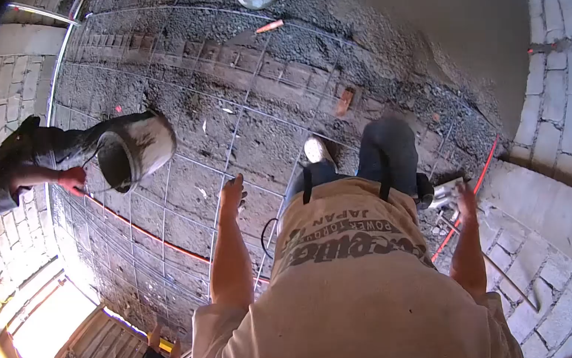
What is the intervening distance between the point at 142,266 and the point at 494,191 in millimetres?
2848

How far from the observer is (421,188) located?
522 mm

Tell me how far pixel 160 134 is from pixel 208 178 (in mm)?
488

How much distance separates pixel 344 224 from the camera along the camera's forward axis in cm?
33.6

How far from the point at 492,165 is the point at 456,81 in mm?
599

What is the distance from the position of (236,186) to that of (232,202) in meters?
0.059

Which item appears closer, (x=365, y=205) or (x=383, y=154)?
(x=365, y=205)

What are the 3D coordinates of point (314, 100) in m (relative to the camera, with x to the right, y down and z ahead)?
(0.149, -0.435, 1.202)

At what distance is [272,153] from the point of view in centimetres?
134.4

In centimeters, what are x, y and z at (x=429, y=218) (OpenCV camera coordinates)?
(96.6, 26.2, 130.7)

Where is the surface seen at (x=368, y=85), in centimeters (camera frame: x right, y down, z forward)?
(44.9, -52.8, 113.7)

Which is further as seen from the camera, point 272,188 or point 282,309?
point 272,188

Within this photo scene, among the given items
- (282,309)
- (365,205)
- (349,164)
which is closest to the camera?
(282,309)

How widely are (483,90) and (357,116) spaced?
0.874 meters

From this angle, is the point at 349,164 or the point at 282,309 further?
the point at 349,164

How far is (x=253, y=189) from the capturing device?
1405 mm

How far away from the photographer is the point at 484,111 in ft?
3.245

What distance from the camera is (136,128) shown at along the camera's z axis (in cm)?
85.2

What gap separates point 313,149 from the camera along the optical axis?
4.082 feet

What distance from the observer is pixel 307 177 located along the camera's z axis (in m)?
0.543

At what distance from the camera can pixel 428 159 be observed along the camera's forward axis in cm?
118.1

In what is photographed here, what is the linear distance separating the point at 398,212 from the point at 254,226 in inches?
46.26

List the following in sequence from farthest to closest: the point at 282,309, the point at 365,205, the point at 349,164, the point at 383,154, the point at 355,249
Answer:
1. the point at 349,164
2. the point at 383,154
3. the point at 365,205
4. the point at 355,249
5. the point at 282,309
